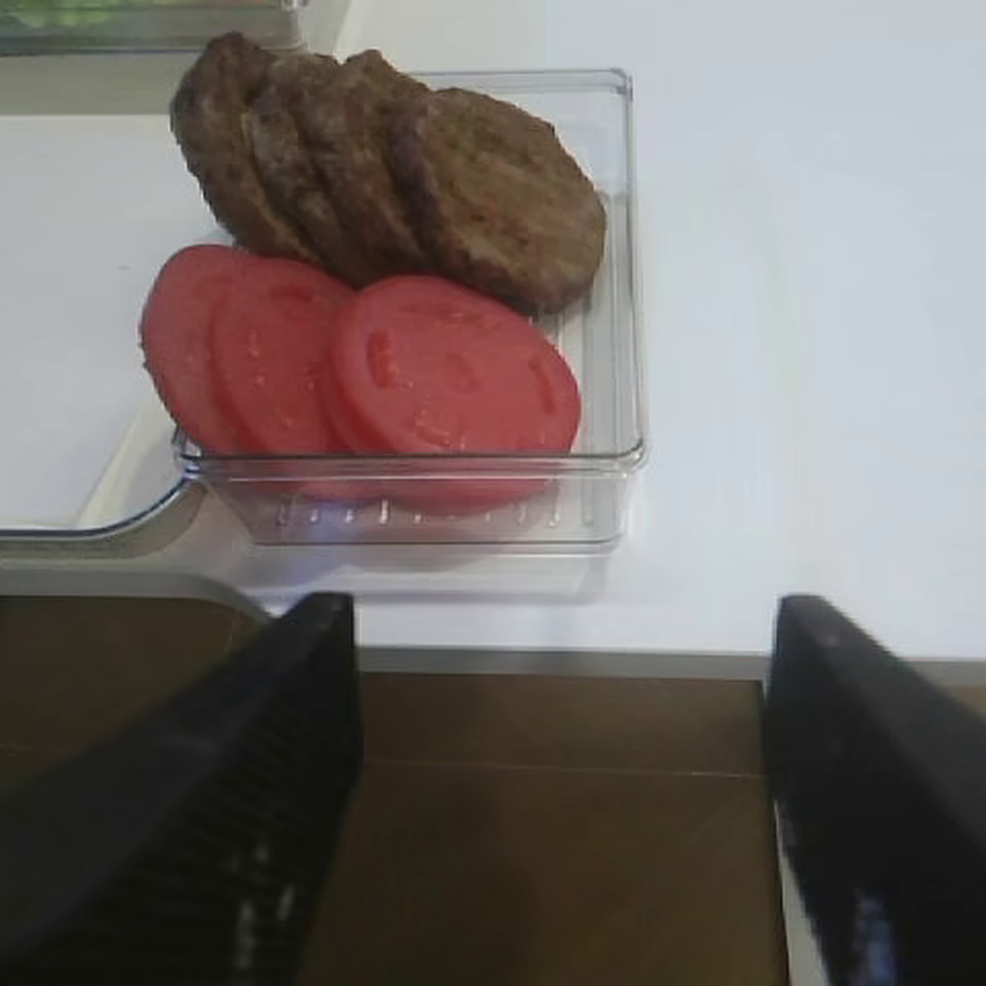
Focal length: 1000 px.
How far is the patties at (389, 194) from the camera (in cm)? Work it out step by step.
True span ~ 7.8 cm
Opposite edges: (345, 62), (415, 270)
Span in pixels = sqrt((415 - 345)**2 + (270 - 62)**2) = 219 px
Depth = focal length * true span / span in pixels = 1000 * 7.8 / 219 = 35.6 cm
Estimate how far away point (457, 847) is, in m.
1.095
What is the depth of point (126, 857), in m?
0.064
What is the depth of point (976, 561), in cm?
31.0
